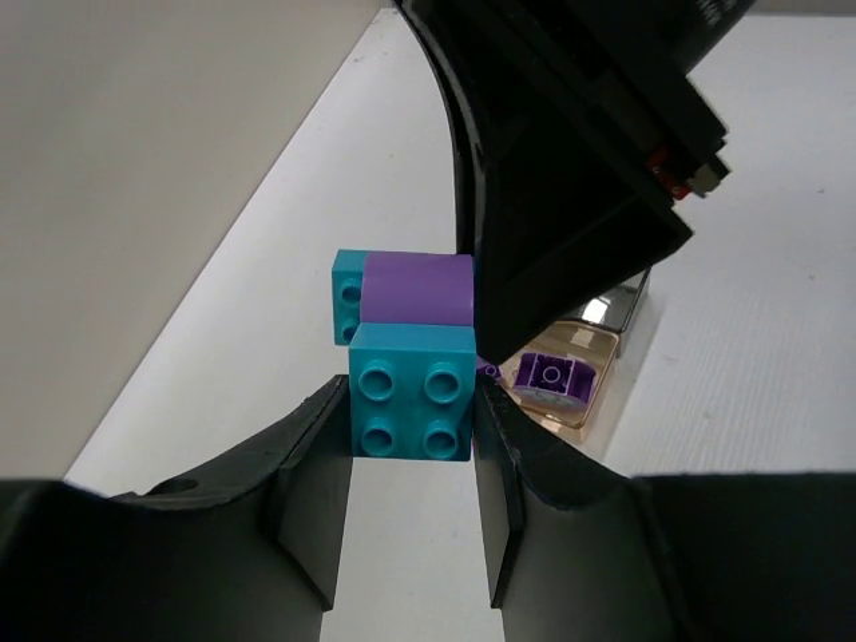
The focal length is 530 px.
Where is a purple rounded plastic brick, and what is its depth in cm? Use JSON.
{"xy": [408, 288], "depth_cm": 14.7}
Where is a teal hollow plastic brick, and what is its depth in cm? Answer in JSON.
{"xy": [411, 371], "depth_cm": 12.8}
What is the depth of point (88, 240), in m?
0.524
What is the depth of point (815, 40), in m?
0.529
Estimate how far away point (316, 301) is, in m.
0.577
